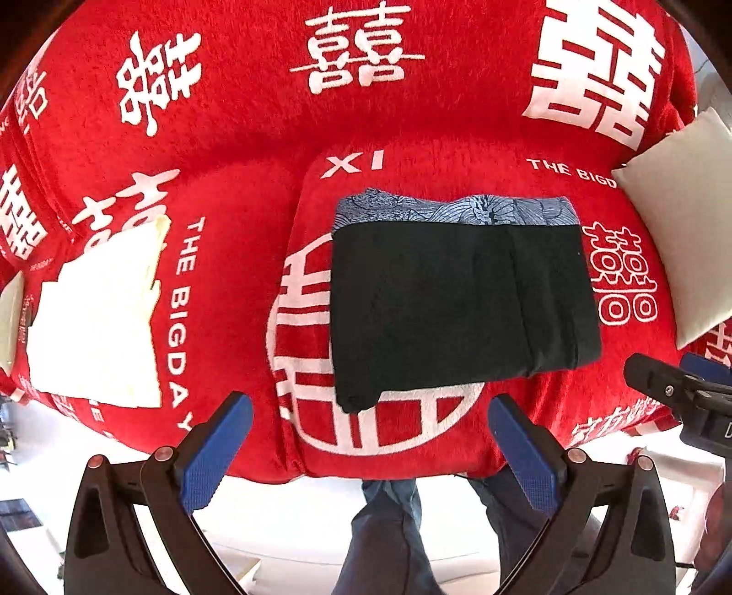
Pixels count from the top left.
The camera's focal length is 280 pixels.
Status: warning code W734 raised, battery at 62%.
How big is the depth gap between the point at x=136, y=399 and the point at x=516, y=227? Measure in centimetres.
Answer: 5.0
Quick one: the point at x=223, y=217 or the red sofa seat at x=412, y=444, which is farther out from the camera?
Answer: point at x=223, y=217
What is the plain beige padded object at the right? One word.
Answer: Cushion
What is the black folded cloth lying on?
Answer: The red cover
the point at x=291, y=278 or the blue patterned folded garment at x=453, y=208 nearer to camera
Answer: blue patterned folded garment at x=453, y=208
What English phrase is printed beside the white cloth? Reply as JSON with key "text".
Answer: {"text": "THE BIGDAY"}
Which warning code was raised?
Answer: The warning code raised was W734.
